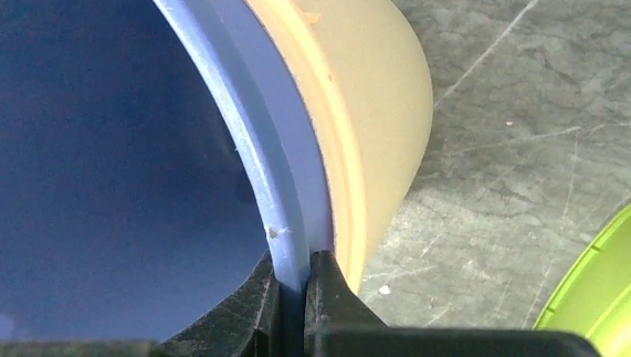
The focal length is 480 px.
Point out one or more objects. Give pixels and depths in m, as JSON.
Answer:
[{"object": "bucket", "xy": [65, 134], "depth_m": 0.266}]

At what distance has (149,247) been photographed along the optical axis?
27.6 centimetres

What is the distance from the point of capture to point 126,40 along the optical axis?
0.844ft

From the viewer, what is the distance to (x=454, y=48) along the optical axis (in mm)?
363

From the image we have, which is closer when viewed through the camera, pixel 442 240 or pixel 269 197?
pixel 269 197

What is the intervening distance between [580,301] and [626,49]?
6.75 inches

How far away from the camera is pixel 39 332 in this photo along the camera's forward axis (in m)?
0.249

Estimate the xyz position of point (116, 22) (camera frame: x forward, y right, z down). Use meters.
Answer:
(0.249, -0.102, -0.080)

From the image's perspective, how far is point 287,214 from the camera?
10.8 centimetres

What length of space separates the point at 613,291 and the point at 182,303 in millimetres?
262

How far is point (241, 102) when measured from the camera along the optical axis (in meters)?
0.102

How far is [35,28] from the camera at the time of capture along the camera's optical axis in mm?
236

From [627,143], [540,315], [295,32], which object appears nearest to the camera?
[295,32]

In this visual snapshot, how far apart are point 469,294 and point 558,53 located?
200mm

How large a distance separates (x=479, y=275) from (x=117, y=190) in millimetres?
284

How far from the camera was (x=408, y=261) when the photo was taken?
0.419 meters

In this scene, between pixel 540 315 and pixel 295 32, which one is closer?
pixel 295 32

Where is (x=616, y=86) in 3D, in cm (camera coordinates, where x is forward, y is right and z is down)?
(32.0, 20.2, -6.2)
